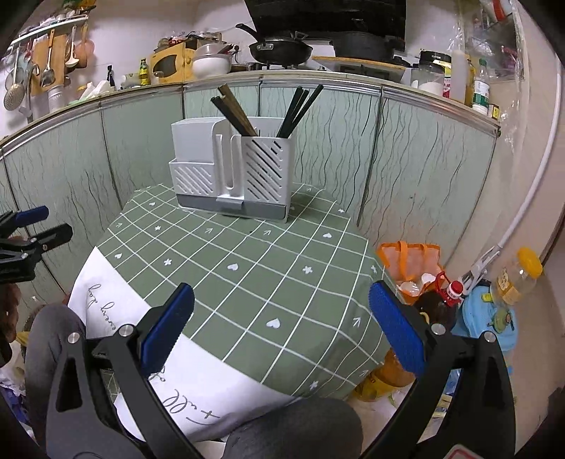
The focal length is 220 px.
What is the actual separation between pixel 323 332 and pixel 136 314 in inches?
9.64

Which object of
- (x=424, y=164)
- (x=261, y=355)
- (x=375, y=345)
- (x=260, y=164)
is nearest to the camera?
(x=261, y=355)

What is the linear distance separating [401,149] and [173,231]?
2.251 ft

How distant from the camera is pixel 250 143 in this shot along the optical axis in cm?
33.1

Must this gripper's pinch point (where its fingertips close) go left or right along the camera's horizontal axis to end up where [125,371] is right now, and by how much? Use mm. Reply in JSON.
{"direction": "left", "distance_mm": 51}

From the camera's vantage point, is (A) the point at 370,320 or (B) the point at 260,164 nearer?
(A) the point at 370,320

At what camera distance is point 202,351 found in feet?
0.669

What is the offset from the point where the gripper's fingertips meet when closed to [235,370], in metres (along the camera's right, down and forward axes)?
(-0.048, 0.117, 0.059)

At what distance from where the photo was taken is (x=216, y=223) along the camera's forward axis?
0.402 meters

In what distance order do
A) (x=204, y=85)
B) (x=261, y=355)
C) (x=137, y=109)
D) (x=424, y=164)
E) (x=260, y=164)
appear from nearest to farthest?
(x=261, y=355), (x=260, y=164), (x=424, y=164), (x=137, y=109), (x=204, y=85)

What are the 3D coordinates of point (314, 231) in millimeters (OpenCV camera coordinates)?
(63, 10, 400)

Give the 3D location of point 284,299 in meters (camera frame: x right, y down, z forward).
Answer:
(0.006, 0.096, 0.273)

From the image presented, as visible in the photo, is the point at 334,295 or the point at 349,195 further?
the point at 349,195

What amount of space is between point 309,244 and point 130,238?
342mm

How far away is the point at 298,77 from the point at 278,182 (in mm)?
528

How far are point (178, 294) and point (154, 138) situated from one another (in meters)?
1.009

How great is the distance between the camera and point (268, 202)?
39.2 cm

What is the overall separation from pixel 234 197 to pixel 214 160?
8.0cm

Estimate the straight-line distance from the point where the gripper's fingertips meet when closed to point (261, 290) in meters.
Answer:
0.163

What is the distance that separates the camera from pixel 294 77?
2.102ft

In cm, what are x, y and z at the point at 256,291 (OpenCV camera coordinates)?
(-3.2, 8.8, 28.1)

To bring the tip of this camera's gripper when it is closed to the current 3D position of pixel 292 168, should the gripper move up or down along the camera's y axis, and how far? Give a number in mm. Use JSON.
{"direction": "up", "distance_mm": 137}

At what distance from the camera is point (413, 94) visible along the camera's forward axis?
0.487 meters

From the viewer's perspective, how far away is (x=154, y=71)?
1.001m

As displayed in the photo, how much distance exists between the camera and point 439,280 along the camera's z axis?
45.6 centimetres

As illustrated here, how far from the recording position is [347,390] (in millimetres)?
252
